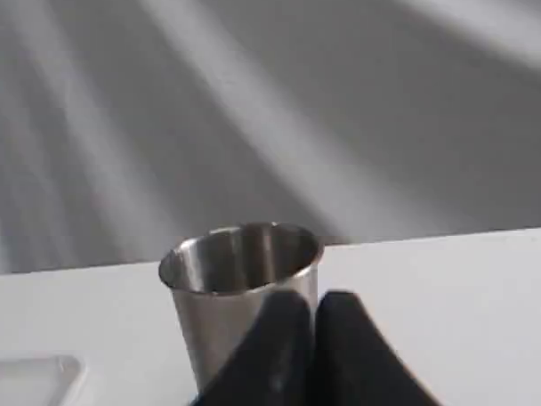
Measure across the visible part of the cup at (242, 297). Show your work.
Real size ~ 7.5 cm
Endpoints: (179, 319), (316, 272)
Size in pixels = sqrt((316 - 179)**2 + (319 - 272)**2) = 145 px
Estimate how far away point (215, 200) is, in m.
1.067
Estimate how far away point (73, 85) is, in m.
1.035
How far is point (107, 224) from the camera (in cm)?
109.2
